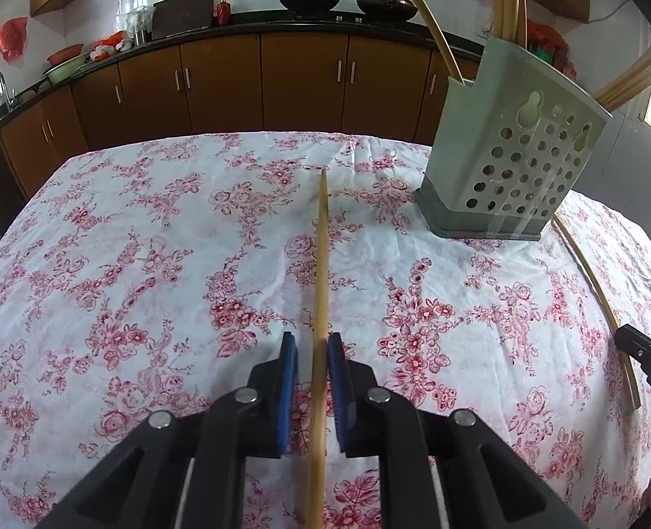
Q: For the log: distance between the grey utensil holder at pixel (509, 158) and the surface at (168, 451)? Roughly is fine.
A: 22 cm
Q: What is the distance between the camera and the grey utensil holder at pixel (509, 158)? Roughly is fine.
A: 14 cm
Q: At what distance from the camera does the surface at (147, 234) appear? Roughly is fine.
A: 17 cm
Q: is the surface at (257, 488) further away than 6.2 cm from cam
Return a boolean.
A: true
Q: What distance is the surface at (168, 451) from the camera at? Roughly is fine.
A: 5 cm
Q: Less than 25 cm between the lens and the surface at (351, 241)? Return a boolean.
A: true
